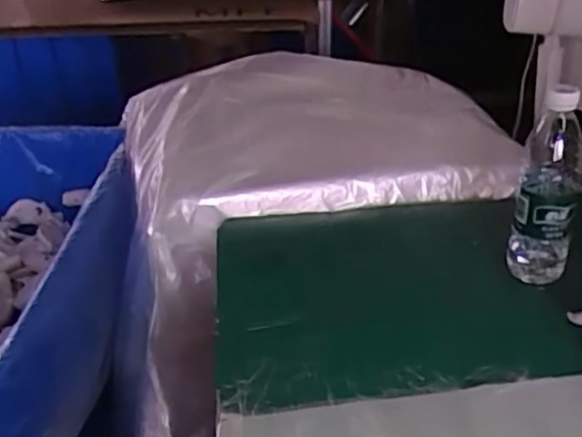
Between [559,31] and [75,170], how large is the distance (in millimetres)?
895

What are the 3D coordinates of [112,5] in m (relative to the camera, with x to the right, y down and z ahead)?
(-0.563, -0.672, 2.117)

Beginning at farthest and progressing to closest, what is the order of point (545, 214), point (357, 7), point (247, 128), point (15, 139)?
point (357, 7), point (15, 139), point (247, 128), point (545, 214)

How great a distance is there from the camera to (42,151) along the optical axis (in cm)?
126.2

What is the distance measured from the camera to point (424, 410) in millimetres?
620

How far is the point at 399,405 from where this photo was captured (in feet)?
2.05

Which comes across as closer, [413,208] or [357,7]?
[413,208]

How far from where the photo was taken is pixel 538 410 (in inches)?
24.15

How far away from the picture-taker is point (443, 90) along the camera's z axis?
128.5 cm

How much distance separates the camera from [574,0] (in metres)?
1.10

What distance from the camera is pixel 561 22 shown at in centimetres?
112.6

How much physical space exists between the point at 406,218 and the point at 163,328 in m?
0.36

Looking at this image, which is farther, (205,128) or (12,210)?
(12,210)

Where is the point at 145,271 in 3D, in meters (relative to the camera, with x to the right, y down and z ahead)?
(-0.201, 0.073, 0.918)

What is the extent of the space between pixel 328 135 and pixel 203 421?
18.88 inches

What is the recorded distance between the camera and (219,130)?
1.07 m

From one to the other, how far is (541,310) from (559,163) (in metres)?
0.17

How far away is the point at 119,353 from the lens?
101.9 centimetres

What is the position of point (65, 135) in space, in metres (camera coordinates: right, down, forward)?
(-0.415, -0.152, 1.230)

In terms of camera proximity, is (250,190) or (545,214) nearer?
(545,214)

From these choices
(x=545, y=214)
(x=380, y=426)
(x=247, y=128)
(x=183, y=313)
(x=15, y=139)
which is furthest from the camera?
(x=15, y=139)

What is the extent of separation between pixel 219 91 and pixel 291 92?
0.13m

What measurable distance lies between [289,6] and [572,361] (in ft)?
4.73
